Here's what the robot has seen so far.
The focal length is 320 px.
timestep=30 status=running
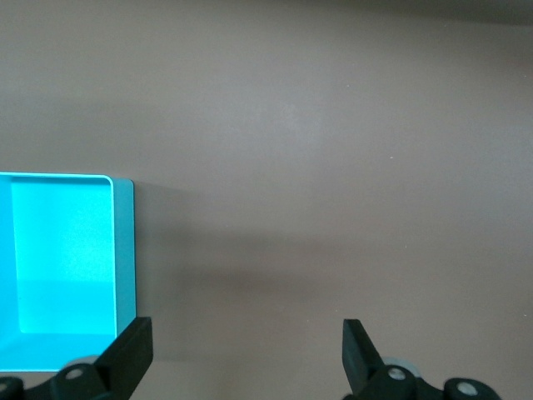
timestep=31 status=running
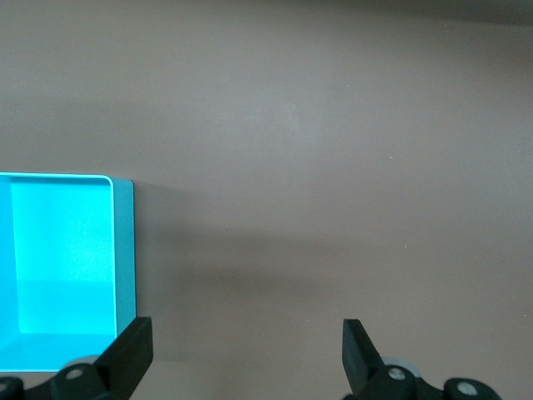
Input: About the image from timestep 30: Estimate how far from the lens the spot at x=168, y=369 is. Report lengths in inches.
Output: roughly 24.9 inches
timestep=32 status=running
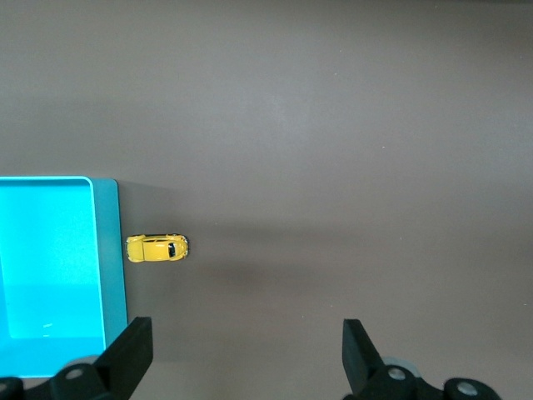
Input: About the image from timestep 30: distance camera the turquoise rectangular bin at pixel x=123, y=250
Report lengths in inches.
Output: roughly 21.6 inches
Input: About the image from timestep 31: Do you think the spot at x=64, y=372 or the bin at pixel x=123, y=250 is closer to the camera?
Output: the spot at x=64, y=372
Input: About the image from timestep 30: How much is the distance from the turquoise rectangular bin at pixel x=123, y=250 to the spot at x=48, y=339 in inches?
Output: roughly 9.6 inches
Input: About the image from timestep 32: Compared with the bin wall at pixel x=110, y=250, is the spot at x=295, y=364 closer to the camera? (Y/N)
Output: N
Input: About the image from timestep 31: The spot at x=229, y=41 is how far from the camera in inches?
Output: roughly 22.6 inches
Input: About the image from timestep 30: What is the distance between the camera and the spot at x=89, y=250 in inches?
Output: roughly 23.8 inches
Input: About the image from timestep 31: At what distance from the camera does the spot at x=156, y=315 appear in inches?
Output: roughly 24.5 inches
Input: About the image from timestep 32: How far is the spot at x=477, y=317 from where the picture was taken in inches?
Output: roughly 24.5 inches
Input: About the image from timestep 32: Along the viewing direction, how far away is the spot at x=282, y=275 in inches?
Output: roughly 23.8 inches
